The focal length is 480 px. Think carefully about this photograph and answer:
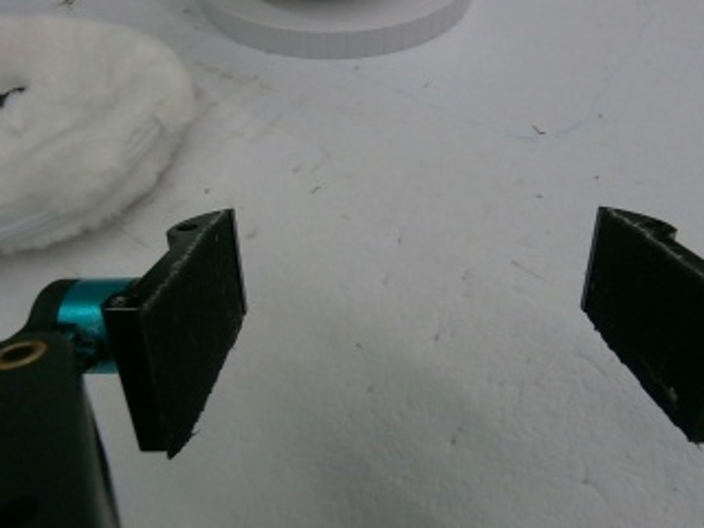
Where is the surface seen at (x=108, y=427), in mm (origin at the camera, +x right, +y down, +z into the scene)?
(-71, 48, 143)

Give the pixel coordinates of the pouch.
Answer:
[29,133]

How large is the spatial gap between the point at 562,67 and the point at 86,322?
0.818 ft

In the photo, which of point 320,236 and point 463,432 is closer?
point 463,432

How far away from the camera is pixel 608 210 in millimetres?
101

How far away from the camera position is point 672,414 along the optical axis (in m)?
0.08

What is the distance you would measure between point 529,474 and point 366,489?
0.05m

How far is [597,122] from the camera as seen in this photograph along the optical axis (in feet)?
0.71

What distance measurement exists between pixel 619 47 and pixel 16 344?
11.65 inches

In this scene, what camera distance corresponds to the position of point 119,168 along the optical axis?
174 mm

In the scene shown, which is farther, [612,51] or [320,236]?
[612,51]

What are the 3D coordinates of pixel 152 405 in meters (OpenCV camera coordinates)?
(-0.031, 0.022, 0.076)

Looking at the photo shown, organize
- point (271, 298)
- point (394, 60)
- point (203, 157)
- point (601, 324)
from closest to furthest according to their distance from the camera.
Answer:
point (601, 324) → point (271, 298) → point (203, 157) → point (394, 60)

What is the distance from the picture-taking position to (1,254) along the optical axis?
181 millimetres

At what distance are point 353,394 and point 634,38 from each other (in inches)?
10.04

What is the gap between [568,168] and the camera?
20.0 centimetres

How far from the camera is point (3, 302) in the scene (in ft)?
0.55

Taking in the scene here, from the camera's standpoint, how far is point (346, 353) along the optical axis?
15.4cm
